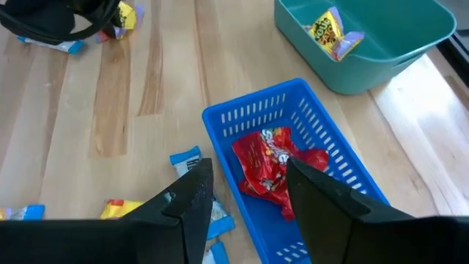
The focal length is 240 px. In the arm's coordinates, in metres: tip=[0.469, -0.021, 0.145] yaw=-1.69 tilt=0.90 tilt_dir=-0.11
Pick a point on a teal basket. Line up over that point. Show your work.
Teal basket: pixel (406, 26)
Where the gripper would land: (248, 212)
Error right in the image: about 0.215 m
Error up in the image: about 0.234 m
Image right, in the arm's axes = (cos(yaw), sin(yaw)) = (cos(-1.69), sin(-1.69)) = (-0.119, -0.993)
Image up, in the arm's axes = (-sin(yaw), cos(yaw)) = (0.993, -0.119)
Move = error right * image right + error up * image up = 0.215 * (-0.119, -0.993) + 0.234 * (0.993, -0.119) = (0.207, -0.241) m
New position = tip + move = (0.469, -0.021) + (0.207, -0.241) = (0.676, -0.262) m
Length of the move = sqrt(0.207^2 + (-0.241)^2) = 0.318 m
Already lined up (within 0.02 m)? 0.318 >= 0.02, so no
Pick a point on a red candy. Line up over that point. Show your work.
Red candy: pixel (264, 149)
Where the gripper would land: (248, 212)
Error right in the image: about 0.019 m
Error up in the image: about 0.065 m
Image right, in the arm's axes = (cos(yaw), sin(yaw)) = (cos(-1.69), sin(-1.69)) = (-0.119, -0.993)
Image up, in the arm's axes = (-sin(yaw), cos(yaw)) = (0.993, -0.119)
Move = error right * image right + error up * image up = 0.019 * (-0.119, -0.993) + 0.065 * (0.993, -0.119) = (0.062, -0.027) m
New position = tip + move = (0.469, -0.021) + (0.062, -0.027) = (0.531, -0.048) m
Length of the move = sqrt(0.062^2 + (-0.027)^2) = 0.068 m
Already lined up (within 0.02 m)? 0.068 >= 0.02, so no
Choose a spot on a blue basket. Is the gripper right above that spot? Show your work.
Blue basket: pixel (283, 105)
Where the gripper would land: (248, 212)
Error right in the image: about 0.045 m
Error up in the image: about 0.120 m
Image right, in the arm's axes = (cos(yaw), sin(yaw)) = (cos(-1.69), sin(-1.69)) = (-0.119, -0.993)
Image up, in the arm's axes = (-sin(yaw), cos(yaw)) = (0.993, -0.119)
Move = error right * image right + error up * image up = 0.045 * (-0.119, -0.993) + 0.120 * (0.993, -0.119) = (0.114, -0.059) m
New position = tip + move = (0.469, -0.021) + (0.114, -0.059) = (0.583, -0.080) m
Length of the move = sqrt(0.114^2 + (-0.059)^2) = 0.128 m
Lined up (within 0.02 m)? 0.128 >= 0.02, so no
